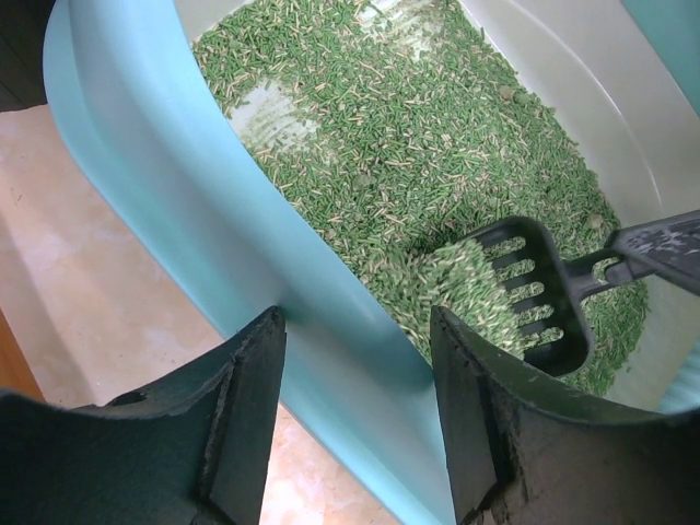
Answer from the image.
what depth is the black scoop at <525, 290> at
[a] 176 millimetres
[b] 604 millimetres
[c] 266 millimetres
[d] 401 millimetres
c
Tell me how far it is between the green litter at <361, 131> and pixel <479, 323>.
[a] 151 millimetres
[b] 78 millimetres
a
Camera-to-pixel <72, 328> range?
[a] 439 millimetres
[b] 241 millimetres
b
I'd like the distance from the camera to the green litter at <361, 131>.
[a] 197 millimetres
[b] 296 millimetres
b
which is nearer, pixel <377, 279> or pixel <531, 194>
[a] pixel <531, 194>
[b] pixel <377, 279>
b
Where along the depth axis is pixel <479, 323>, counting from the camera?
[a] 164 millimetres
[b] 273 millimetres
b
